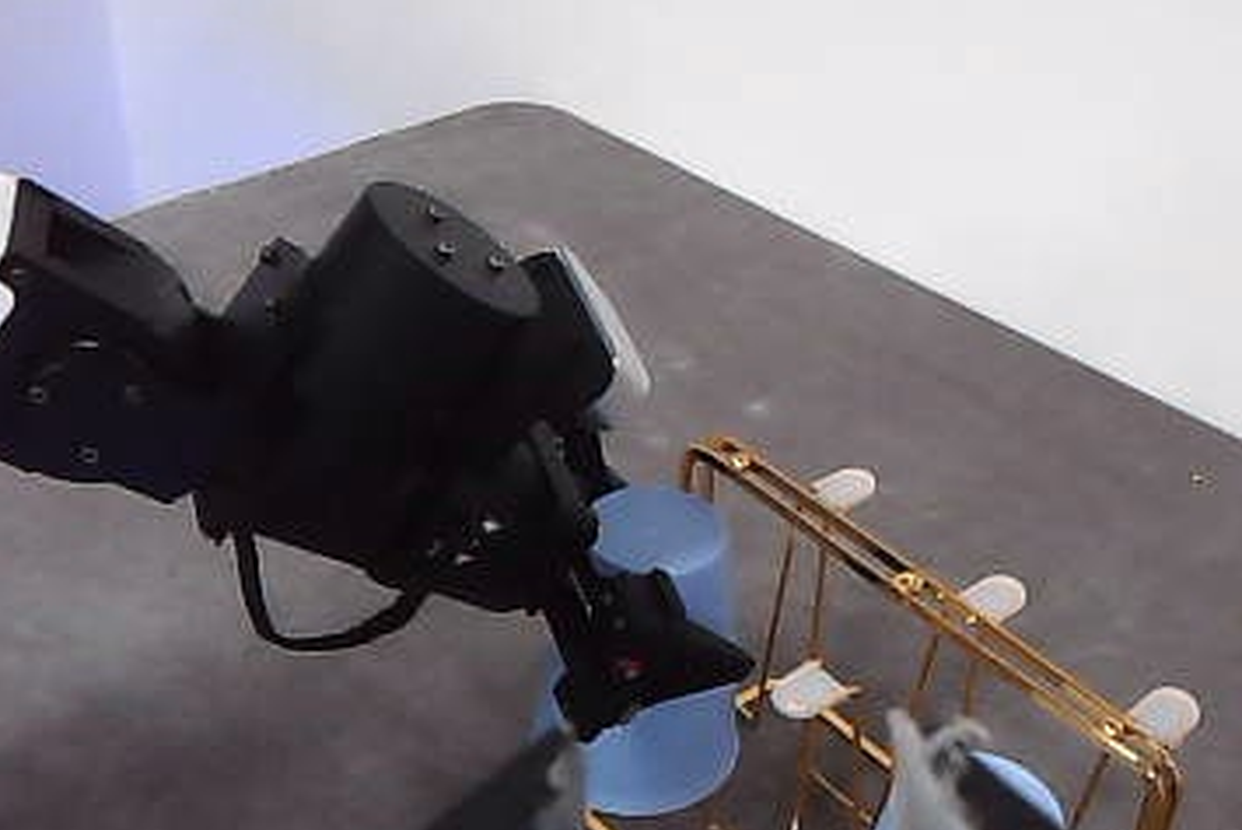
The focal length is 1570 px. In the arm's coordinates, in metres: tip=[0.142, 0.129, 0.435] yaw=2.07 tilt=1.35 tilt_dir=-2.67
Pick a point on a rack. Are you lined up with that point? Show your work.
Rack: pixel (970, 642)
Spot straight below the gripper: below the picture
Offset right in the picture ≈ 0.103 m
Offset up in the picture ≈ 0.315 m
Picture right, in the arm's axes = (cos(yaw), sin(yaw)) = (cos(2.07), sin(2.07)) = (-0.479, 0.878)
Picture up, in the arm's axes = (-sin(yaw), cos(yaw)) = (-0.878, -0.479)
Move = offset right * picture right + offset up * picture up = 0.103 * (-0.479, 0.878) + 0.315 * (-0.878, -0.479) = (-0.326, -0.060) m
Target = tip + move = (0.142, 0.129) + (-0.326, -0.060) = (-0.184, 0.069) m
Distance to move = sqrt((-0.326)^2 + (-0.060)^2) = 0.331 m
Lined up (within 0.02 m)? 0.331 >= 0.02, so no
